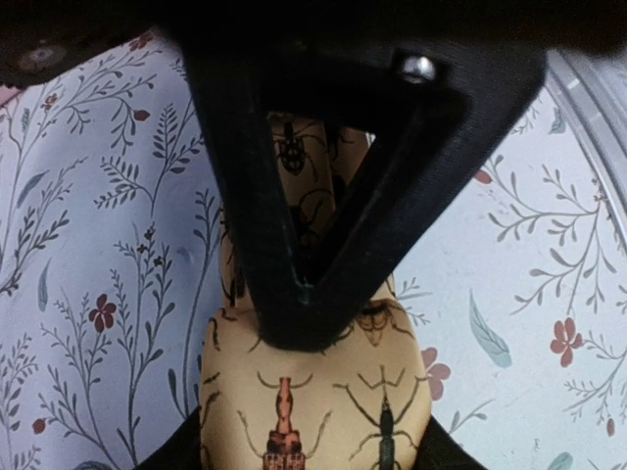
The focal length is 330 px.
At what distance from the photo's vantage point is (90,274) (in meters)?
0.119

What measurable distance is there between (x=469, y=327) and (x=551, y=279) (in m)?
0.045

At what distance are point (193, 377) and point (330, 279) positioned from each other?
0.231ft

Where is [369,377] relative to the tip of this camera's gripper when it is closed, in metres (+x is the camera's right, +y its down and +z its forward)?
(0.013, -0.018, -0.024)

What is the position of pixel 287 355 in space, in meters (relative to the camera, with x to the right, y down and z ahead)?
(-0.005, 0.029, 0.073)

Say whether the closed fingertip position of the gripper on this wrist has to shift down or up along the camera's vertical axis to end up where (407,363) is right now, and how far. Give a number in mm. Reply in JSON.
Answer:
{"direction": "up", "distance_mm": 20}

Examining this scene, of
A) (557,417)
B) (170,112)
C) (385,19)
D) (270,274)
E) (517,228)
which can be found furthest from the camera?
(170,112)

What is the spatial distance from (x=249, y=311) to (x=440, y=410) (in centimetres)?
7.3

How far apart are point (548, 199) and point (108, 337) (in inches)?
7.74

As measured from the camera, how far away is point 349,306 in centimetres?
6.9

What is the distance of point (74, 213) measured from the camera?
0.131 metres

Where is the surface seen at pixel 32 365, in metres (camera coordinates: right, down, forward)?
(-0.120, 0.059, 0.102)

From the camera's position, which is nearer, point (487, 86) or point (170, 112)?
point (487, 86)

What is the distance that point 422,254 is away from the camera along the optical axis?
11.9 cm

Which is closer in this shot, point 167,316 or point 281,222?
point 281,222

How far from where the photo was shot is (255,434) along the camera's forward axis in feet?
0.204

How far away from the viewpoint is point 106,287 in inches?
4.59

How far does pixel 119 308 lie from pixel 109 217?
42mm

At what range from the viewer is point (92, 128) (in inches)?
6.01

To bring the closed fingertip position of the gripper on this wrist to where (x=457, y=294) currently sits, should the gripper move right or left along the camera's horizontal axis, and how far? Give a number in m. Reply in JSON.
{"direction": "right", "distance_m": 0.053}

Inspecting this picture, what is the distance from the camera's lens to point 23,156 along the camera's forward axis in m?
0.150

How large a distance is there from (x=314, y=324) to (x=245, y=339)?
1.8cm

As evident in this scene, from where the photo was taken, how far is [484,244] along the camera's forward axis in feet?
0.393

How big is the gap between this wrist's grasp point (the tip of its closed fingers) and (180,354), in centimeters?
4.8

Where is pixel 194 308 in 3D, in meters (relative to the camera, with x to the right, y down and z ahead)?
(-0.042, 0.028, 0.113)

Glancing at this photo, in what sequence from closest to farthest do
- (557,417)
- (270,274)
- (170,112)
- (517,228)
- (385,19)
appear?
(385,19) → (270,274) → (557,417) → (517,228) → (170,112)
